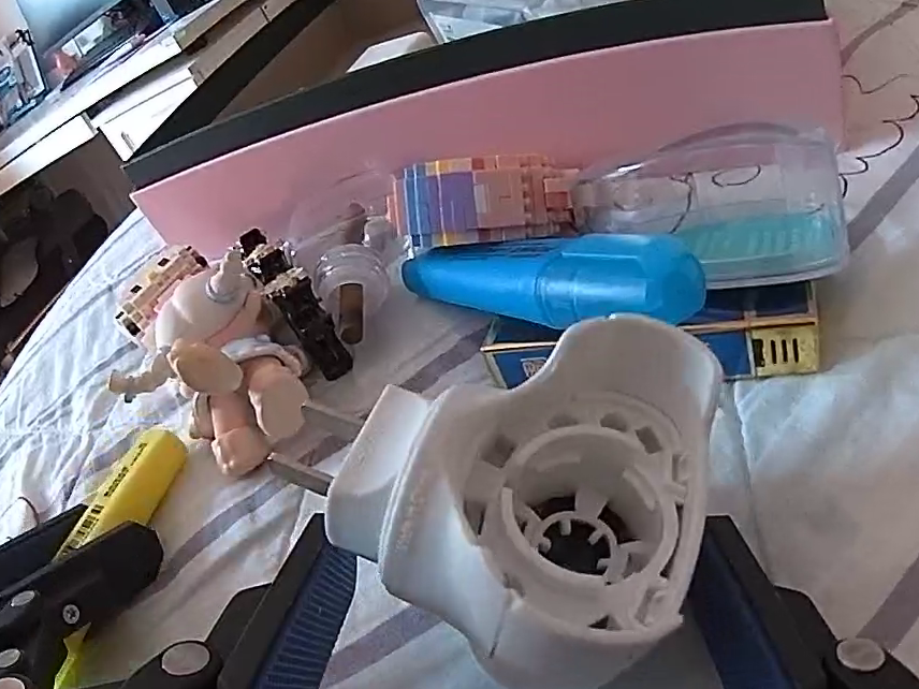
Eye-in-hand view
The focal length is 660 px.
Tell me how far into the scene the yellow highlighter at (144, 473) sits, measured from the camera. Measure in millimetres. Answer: about 171 mm
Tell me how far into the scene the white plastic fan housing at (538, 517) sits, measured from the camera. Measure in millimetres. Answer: about 92 mm
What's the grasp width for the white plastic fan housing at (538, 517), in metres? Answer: about 0.043 m
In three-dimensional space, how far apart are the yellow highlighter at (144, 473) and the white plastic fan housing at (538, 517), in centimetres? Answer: about 13.7 cm
